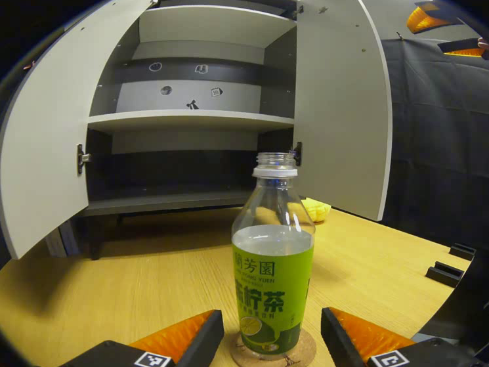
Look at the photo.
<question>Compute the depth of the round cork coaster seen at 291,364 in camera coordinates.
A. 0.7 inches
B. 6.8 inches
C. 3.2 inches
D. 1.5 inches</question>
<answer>B. 6.8 inches</answer>
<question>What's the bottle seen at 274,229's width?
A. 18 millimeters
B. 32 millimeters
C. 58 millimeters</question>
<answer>C. 58 millimeters</answer>
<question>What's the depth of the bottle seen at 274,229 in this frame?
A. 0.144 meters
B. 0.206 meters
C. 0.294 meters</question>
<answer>A. 0.144 meters</answer>
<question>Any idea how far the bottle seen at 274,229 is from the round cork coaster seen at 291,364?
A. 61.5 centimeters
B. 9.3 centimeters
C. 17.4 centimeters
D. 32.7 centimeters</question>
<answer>C. 17.4 centimeters</answer>
